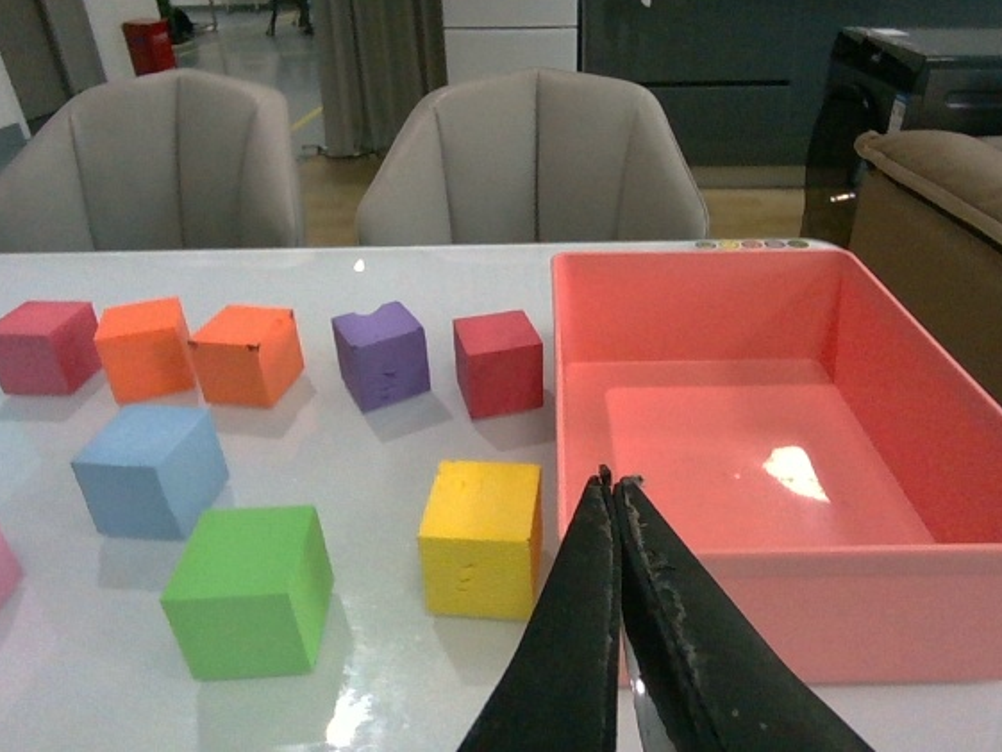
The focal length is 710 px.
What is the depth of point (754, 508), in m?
0.467
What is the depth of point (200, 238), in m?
1.065
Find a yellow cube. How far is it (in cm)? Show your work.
Location: (484, 540)
Endpoints: (476, 617), (483, 461)
Size in pixels = √((483 − 476)² + (617 − 461)²) = 156 px
Real size ≈ 8.5 cm
Distance from the camera = focal length × real size / size in pixels = 710 × 8.5 / 156 = 38.7 cm
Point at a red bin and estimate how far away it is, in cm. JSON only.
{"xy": [954, 611], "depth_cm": 32.2}
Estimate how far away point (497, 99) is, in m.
1.018
